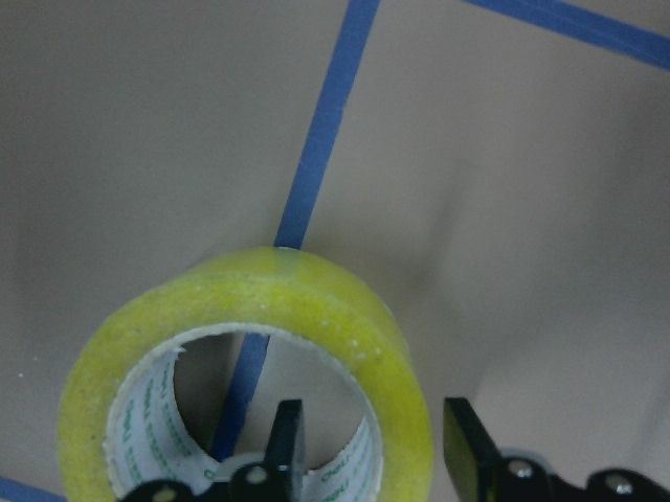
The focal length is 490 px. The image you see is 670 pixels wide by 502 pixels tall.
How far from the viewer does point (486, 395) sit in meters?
0.188

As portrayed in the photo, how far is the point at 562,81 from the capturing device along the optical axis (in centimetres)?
16.9

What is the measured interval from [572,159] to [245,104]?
119mm

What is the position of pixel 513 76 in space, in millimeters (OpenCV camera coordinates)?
(62, -62, 170)

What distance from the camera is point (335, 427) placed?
0.632 feet

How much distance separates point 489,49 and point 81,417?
17.6cm

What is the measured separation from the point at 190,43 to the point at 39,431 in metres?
0.166

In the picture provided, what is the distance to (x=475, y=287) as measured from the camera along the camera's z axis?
0.595ft

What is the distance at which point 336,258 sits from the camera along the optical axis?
182mm

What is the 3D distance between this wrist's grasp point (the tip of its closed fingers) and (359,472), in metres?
0.016

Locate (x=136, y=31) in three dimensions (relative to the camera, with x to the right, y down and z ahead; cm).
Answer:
(-7.1, -7.9, 17.3)

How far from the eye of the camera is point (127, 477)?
0.486 ft

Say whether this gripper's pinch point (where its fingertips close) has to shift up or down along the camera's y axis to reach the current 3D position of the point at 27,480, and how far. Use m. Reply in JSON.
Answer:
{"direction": "down", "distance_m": 0.038}

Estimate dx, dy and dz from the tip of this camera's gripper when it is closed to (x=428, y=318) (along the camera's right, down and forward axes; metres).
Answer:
(0.023, -0.033, 0.024)

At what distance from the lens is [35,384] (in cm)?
19.6

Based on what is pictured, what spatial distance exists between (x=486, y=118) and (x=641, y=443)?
5.49 inches

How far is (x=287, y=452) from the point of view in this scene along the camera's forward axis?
0.407 feet

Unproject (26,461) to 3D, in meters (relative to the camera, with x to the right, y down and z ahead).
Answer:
(-0.129, 0.087, 0.201)

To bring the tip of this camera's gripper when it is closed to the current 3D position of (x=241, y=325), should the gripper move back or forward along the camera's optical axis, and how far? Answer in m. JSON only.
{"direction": "back", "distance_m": 0.025}

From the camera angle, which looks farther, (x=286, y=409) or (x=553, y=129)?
(x=553, y=129)

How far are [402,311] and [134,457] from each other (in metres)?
0.103

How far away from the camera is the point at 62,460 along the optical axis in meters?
0.144

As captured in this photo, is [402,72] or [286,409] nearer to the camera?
[286,409]
